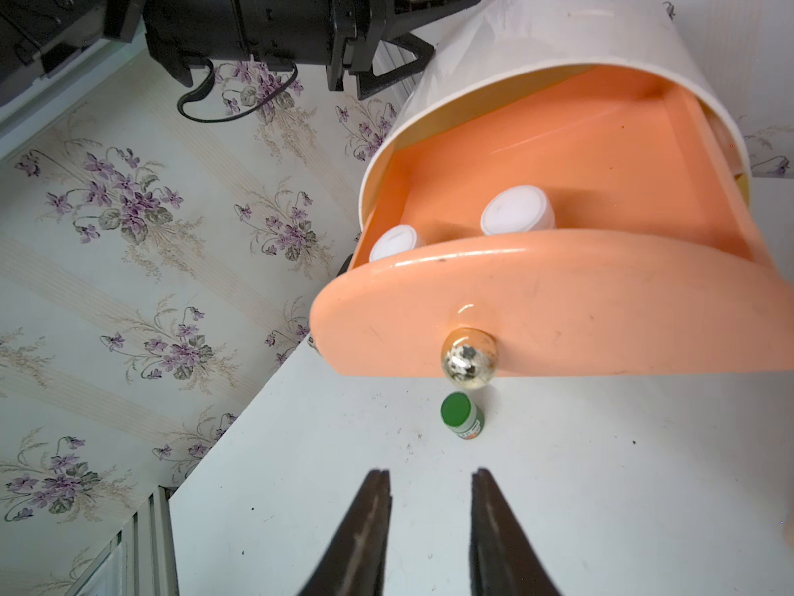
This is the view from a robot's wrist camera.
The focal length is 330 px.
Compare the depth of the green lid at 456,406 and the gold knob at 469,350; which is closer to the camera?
Should be the gold knob.
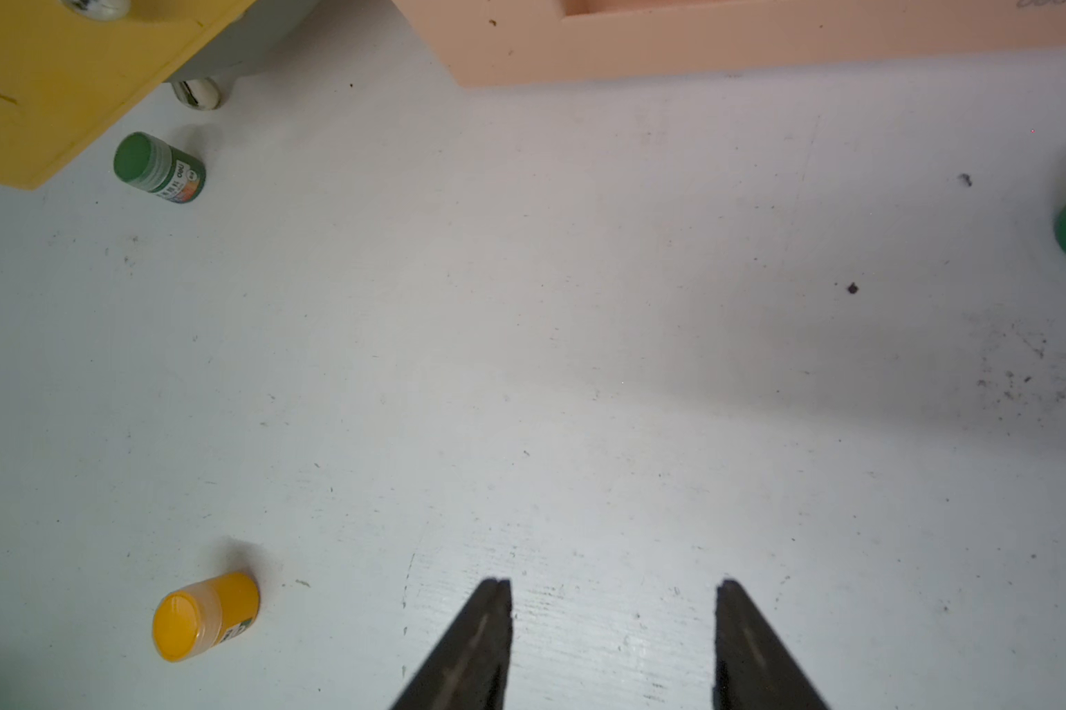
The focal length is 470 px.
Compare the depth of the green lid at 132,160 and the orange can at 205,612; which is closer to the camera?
Should be the orange can.
